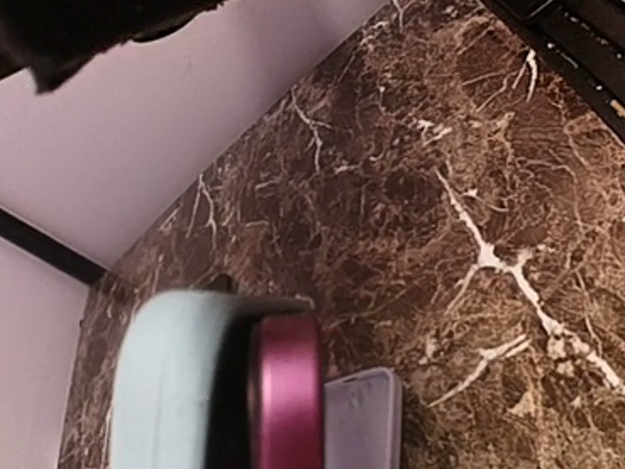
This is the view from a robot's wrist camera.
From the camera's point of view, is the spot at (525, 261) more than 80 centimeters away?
No.
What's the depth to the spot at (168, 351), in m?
I'd say 0.061 meters.
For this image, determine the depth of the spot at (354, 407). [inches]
It's 14.1 inches away.
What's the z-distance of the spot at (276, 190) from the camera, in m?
Its depth is about 0.597 meters.
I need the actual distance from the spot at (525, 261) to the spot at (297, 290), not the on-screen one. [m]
~0.207 meters
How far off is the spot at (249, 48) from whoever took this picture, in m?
It's roughly 0.751 meters from the lens.
